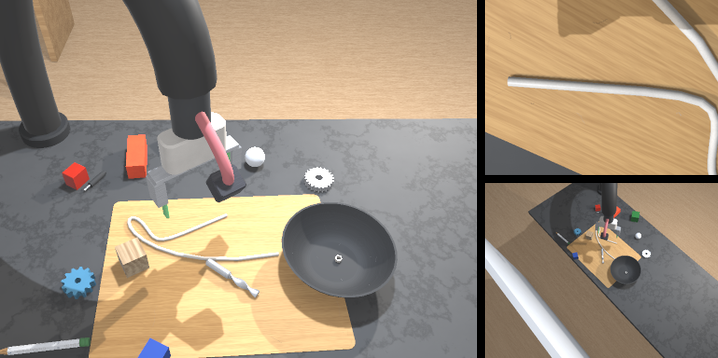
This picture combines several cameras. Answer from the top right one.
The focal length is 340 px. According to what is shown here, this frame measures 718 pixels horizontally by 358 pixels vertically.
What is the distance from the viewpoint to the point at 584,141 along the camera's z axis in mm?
213

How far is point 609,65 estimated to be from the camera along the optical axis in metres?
0.190

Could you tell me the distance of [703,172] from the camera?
8.72 inches

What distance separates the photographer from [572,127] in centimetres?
20.8

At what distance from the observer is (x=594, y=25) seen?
7.11 inches

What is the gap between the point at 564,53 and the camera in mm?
188

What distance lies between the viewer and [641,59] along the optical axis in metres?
0.188

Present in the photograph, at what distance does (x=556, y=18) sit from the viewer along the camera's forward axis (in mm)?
180
